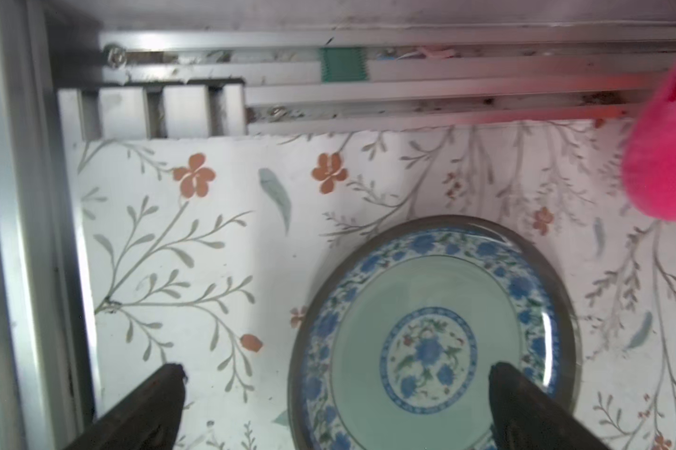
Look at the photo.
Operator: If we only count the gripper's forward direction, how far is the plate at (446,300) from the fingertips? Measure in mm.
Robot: 63 mm.
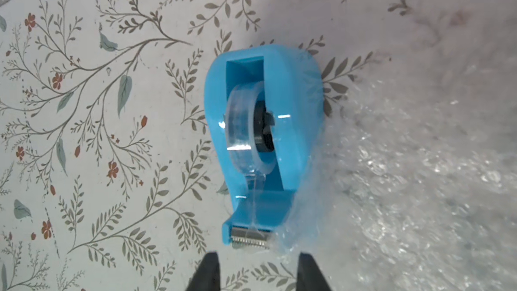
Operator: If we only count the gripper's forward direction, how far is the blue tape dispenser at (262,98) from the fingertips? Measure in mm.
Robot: 67 mm.
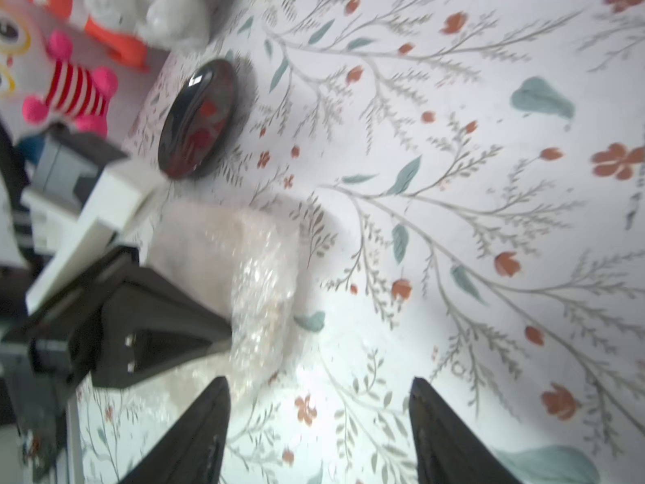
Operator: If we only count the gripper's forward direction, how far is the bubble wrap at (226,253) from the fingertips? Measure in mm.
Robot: 115 mm.
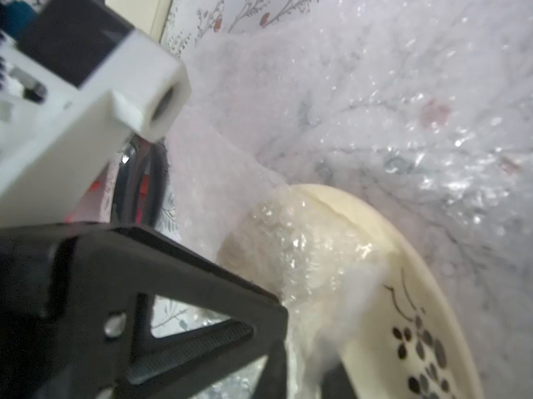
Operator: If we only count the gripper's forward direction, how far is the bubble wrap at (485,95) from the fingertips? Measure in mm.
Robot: 38 mm.
